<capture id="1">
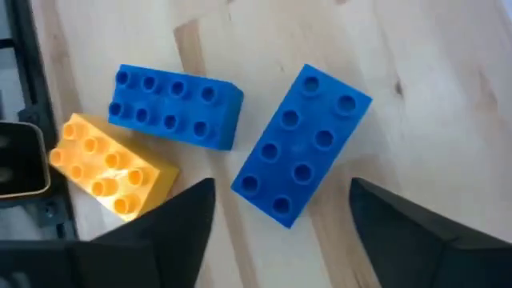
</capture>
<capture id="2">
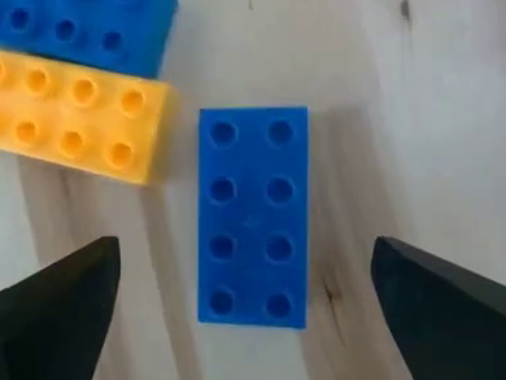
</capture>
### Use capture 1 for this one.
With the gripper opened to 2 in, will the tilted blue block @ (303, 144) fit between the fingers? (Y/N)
Y

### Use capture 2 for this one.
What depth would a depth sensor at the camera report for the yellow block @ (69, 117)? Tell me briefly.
About 4.9 in.

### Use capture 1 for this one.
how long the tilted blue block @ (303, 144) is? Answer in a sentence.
It's about 2.2 in long.

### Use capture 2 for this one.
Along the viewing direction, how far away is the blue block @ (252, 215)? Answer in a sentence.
The depth is 4.5 in.

